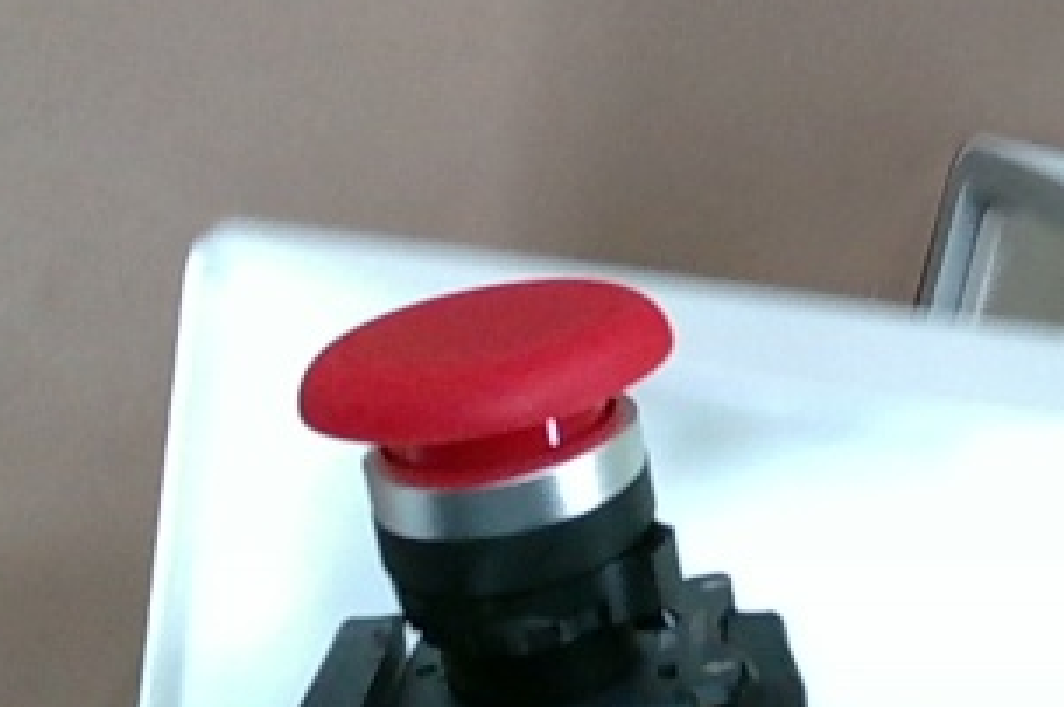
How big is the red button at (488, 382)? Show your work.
Physical size ≈ 3.8 cm
Endpoints: (316, 426), (669, 337)
Size in the image = sqrt((669 - 316)^2 + (426 - 337)^2) = 364 px
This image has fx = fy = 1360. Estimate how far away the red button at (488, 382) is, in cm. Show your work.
Distance = focal length * physical size / size in the image = 1360 * 3.8 / 364 = 14.2 cm
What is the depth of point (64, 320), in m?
0.366
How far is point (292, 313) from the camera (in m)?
0.208
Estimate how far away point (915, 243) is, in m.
0.390
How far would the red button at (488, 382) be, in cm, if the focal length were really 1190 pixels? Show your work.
Distance = focal length * physical size / size in the image = 1190 * 3.8 / 364 = 12.4 cm
